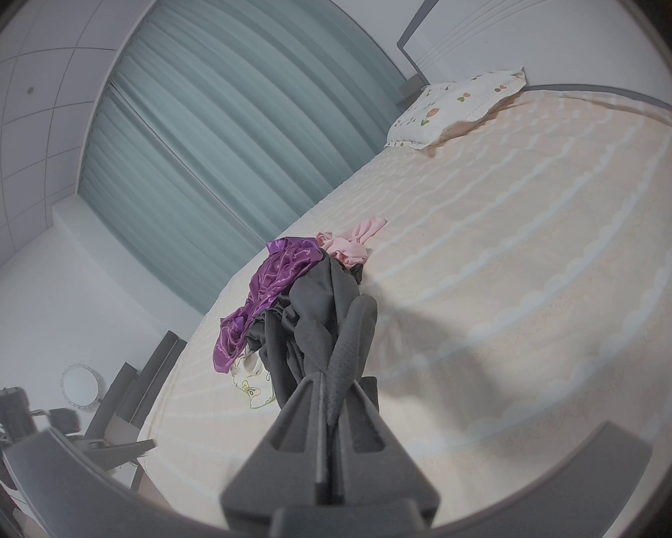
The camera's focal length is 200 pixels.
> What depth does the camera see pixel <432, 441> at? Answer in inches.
I'd estimate 4.7in.
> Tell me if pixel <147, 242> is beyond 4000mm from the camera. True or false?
false
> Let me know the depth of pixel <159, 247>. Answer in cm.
Looks like 184.9cm.
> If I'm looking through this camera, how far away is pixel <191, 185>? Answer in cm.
I'd estimate 147.2cm.
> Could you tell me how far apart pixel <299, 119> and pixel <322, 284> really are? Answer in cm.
approx 146.4cm
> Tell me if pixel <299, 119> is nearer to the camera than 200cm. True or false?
true
